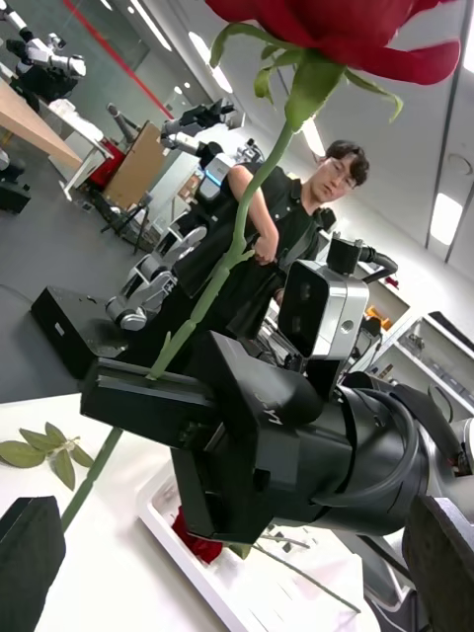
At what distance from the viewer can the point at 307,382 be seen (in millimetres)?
224

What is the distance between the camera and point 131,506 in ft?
1.977

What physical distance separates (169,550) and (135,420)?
0.470 meters

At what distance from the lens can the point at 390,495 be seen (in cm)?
20.8

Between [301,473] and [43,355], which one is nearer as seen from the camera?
[301,473]

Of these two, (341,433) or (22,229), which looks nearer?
(341,433)

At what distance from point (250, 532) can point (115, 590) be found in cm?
42.3

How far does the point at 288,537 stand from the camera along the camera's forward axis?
0.758 m

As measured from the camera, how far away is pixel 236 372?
19.5 centimetres

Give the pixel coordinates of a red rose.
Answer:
(346, 35)

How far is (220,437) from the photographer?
0.183 meters

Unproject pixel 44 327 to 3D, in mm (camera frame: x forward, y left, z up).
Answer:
(2219, 1093, -65)

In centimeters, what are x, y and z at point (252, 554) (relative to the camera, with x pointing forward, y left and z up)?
(70.2, -3.2, -43.7)

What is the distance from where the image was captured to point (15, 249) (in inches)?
111.18

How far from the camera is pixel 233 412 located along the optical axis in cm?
17.9

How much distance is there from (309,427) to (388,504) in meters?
0.073

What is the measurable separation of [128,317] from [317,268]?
2311mm

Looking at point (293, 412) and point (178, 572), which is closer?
point (293, 412)
